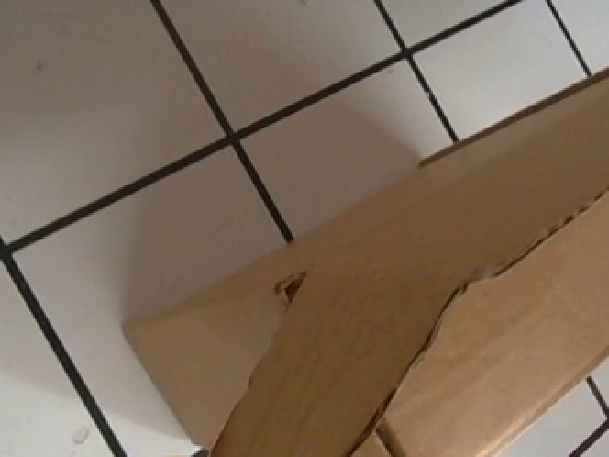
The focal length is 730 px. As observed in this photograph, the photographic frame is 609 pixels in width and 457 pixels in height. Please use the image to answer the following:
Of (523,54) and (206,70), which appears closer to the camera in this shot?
(206,70)

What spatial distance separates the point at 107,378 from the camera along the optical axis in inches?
10.26

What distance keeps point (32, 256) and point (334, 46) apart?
0.160 metres

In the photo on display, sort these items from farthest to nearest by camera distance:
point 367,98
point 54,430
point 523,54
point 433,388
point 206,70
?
1. point 523,54
2. point 367,98
3. point 206,70
4. point 54,430
5. point 433,388

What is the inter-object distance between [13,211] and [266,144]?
0.104 meters

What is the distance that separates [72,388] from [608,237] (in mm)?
184

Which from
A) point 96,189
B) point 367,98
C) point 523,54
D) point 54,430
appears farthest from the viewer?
point 523,54

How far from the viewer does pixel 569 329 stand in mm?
154

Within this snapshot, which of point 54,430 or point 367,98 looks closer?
point 54,430

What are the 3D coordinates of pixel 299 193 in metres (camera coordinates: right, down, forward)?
(-0.002, -0.015, 0.306)

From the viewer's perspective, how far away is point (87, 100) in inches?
10.92

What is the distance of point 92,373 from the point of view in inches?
10.19

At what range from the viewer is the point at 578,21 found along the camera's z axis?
15.43 inches

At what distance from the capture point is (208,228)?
0.287 meters

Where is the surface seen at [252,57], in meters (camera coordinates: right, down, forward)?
(-0.022, -0.073, 0.309)

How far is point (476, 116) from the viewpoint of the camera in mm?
351

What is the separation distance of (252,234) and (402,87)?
104 millimetres

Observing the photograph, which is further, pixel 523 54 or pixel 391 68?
pixel 523 54

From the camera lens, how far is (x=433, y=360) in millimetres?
139

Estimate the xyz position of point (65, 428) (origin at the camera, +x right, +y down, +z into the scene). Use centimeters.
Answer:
(-8.4, 7.0, 25.2)

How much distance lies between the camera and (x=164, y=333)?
236mm

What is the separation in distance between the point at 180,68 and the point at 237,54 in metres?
0.026

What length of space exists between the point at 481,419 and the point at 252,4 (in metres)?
0.226
